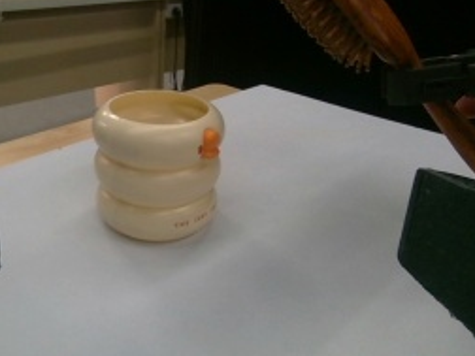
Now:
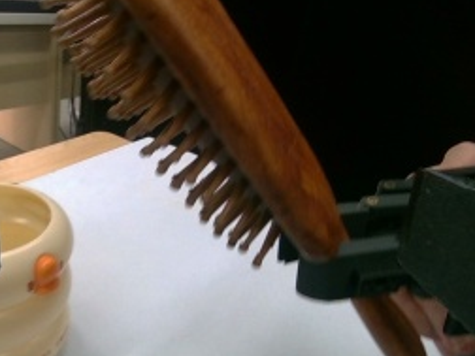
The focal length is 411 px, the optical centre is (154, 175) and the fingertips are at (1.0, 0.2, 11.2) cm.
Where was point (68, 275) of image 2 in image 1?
[219, 161]
